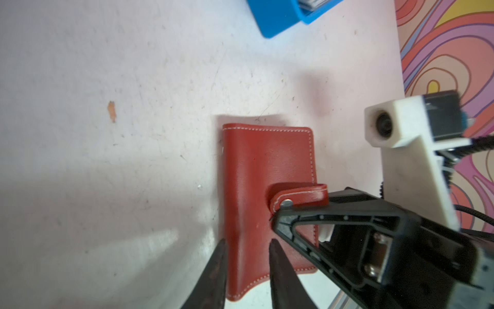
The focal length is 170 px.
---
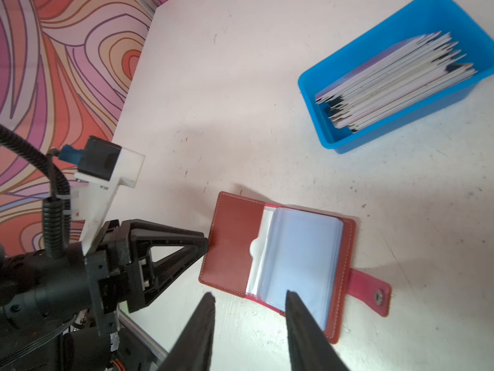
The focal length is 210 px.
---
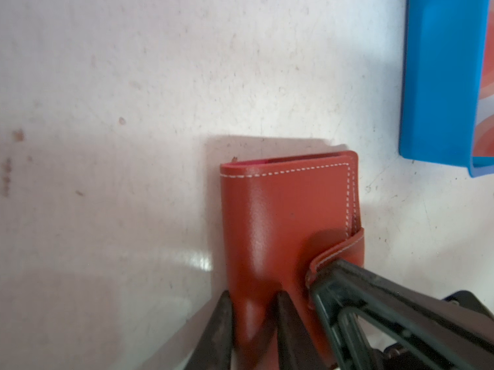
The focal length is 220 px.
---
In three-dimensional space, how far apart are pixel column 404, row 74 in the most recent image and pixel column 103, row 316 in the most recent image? Straight line: 20.3 cm.
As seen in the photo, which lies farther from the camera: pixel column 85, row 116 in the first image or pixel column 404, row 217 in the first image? Pixel column 404, row 217 in the first image.
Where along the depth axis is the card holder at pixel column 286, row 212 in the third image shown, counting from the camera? 8.7 cm, roughly.
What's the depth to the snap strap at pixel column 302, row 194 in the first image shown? Its depth is about 12.5 cm.
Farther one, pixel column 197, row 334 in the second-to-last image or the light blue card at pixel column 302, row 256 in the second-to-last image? That's the light blue card at pixel column 302, row 256 in the second-to-last image.
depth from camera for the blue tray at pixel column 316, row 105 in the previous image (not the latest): I'd say 21.6 cm.
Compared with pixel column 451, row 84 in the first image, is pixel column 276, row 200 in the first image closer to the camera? Yep.
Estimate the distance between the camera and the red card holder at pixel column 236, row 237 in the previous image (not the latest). About 24.1 cm from the camera.
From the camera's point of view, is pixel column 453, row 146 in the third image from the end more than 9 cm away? Yep.
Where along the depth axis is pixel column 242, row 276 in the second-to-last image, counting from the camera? I'd estimate 23.2 cm.
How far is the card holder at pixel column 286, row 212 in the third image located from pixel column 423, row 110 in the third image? Best guess: 11.6 cm.
